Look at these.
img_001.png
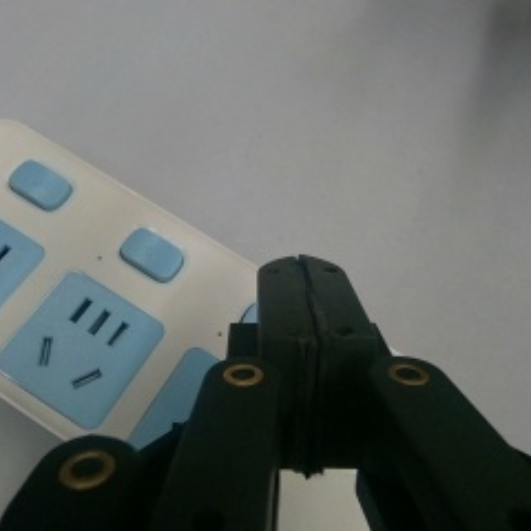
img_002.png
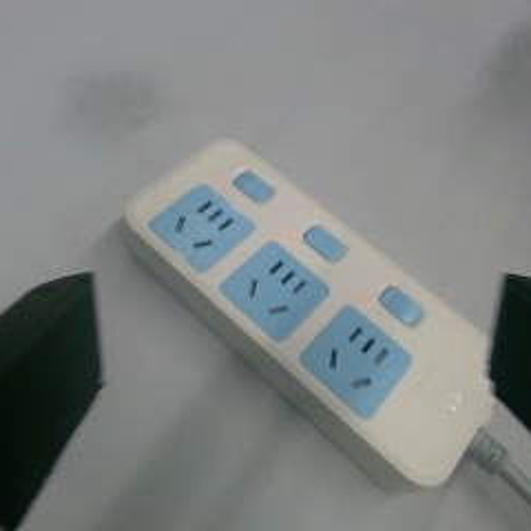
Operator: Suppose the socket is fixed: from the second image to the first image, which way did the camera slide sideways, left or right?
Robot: right
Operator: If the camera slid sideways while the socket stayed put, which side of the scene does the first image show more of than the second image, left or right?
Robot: right
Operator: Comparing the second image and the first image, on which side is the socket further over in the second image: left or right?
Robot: right
